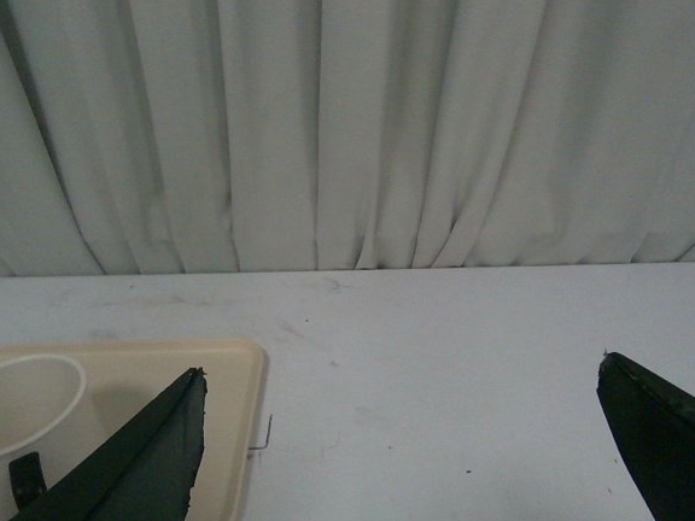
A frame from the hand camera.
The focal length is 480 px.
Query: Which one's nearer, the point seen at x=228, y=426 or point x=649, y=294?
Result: The point seen at x=228, y=426.
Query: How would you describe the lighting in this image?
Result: The lighting is soft and rather dim, with no harsh glare.
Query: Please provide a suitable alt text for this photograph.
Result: A pale tabletop in front of a light curtain, with a beige tray at the lower left and two dark gripper fingers at the edges.
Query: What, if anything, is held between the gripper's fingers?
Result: The gripper's fingers are apart, and nothing is visibly held between them.
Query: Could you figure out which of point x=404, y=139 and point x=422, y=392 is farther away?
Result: Point x=404, y=139.
